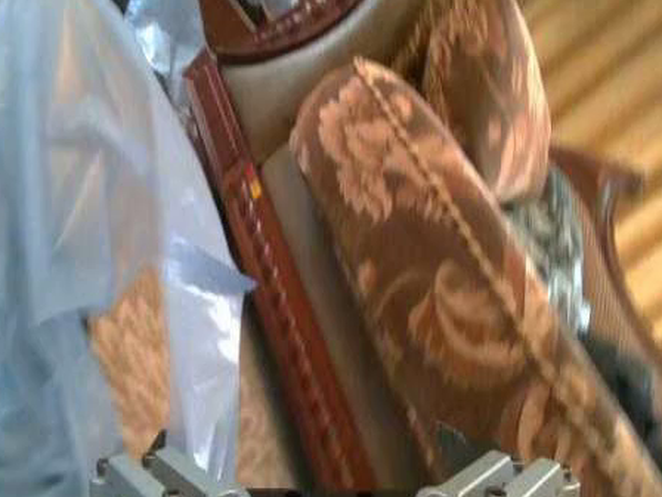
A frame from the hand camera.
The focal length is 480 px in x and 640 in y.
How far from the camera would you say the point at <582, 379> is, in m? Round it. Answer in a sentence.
The distance from the camera to the point at <582, 379> is 0.60 meters.
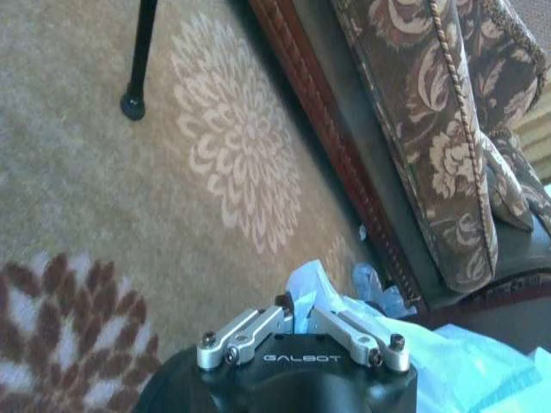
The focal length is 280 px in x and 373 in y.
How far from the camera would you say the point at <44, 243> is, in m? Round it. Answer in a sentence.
The distance from the camera to the point at <44, 243> is 0.29 meters.
